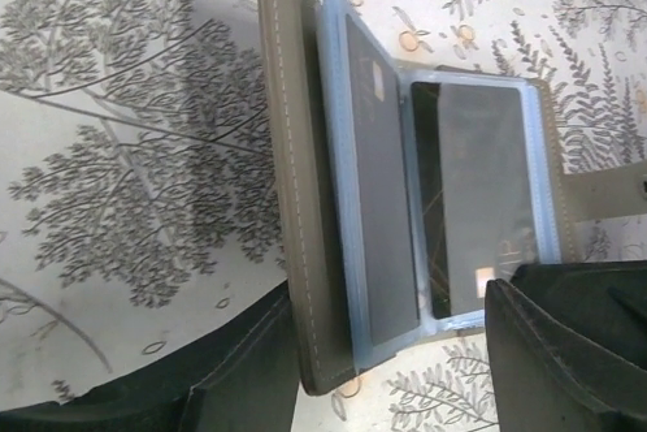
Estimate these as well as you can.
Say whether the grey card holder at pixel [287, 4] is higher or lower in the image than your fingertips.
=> Higher.
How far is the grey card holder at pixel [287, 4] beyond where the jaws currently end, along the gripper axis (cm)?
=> 4.7 centimeters.
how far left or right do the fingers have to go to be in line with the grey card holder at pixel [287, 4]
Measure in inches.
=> 1.1 inches left.
